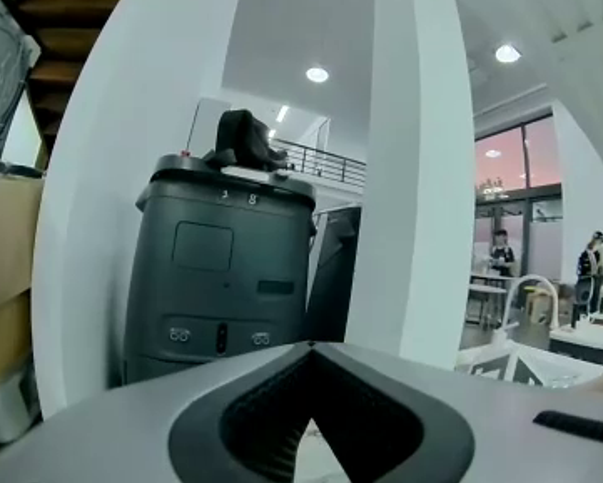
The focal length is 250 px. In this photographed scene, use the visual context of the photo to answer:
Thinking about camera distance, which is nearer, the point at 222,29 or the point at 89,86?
the point at 89,86

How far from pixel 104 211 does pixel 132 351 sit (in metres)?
0.432

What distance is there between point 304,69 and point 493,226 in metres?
5.900

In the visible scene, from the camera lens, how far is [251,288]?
71.4 cm

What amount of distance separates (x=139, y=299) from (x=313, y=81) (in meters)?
6.225

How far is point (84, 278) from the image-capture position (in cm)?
58.6

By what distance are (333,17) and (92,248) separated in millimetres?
5118

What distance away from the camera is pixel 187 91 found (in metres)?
1.402

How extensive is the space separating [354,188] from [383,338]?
6.809 meters

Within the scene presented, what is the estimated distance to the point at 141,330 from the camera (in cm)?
63.2

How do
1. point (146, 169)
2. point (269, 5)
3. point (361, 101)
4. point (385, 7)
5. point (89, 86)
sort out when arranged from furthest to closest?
point (361, 101)
point (269, 5)
point (146, 169)
point (385, 7)
point (89, 86)

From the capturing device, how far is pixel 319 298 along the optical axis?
1190 mm

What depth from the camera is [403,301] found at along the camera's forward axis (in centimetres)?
51.7

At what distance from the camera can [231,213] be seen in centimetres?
68.9

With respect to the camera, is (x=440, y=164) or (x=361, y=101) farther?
(x=361, y=101)

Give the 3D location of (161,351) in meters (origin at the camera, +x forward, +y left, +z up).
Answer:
(0.630, 0.390, -0.312)

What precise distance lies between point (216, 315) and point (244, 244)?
8.40 inches

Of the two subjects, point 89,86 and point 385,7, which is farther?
point 385,7

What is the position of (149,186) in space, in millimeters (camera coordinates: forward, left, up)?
(676, 454, 159)

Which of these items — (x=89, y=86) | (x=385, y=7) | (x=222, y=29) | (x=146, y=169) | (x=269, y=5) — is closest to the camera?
(x=89, y=86)

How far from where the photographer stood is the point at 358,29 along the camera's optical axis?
3737 millimetres

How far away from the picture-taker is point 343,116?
21.836 feet

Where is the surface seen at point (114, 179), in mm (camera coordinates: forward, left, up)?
(693, 605, 191)
